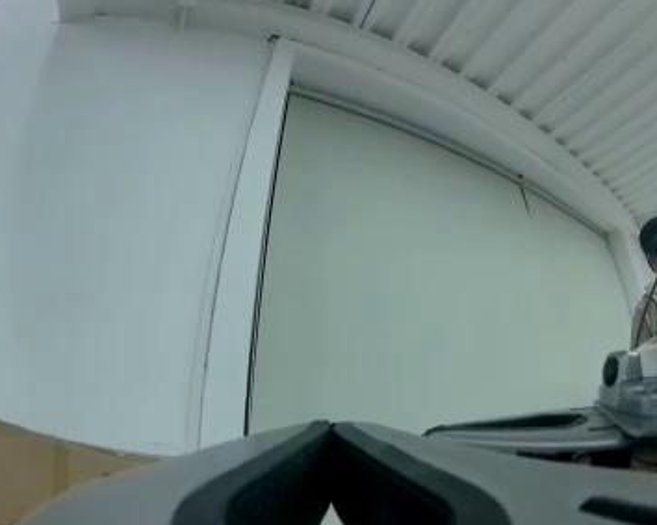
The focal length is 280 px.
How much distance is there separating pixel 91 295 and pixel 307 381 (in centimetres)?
67.7

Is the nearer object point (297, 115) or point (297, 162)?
point (297, 162)

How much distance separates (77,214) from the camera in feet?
2.112

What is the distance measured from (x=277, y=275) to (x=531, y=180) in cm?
239.4

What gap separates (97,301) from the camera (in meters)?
0.583

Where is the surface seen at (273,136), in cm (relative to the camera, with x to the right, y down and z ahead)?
(-19.7, -45.9, 97.0)

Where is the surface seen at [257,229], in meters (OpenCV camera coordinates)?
(-0.203, -0.097, 0.787)

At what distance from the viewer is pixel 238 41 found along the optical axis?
1.227 m

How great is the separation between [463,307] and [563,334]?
39.59 inches

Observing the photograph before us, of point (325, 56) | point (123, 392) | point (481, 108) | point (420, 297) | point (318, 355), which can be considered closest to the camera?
point (123, 392)

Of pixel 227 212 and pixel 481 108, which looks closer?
pixel 227 212

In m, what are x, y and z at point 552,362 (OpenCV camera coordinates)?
(1.366, 0.587, 1.365)

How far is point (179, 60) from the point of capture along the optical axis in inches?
40.63

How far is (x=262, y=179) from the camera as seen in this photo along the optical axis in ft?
2.857

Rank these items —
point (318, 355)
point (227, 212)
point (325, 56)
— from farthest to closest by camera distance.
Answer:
point (325, 56) → point (318, 355) → point (227, 212)

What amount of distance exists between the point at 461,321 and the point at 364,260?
1.795ft

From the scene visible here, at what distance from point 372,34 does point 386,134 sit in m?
0.667

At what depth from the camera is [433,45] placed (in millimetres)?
1576

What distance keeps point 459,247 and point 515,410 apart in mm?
892

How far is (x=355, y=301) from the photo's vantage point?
1055mm

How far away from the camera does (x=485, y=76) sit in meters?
1.718

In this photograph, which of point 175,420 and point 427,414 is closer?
point 175,420

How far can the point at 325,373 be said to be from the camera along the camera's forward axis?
89.7cm
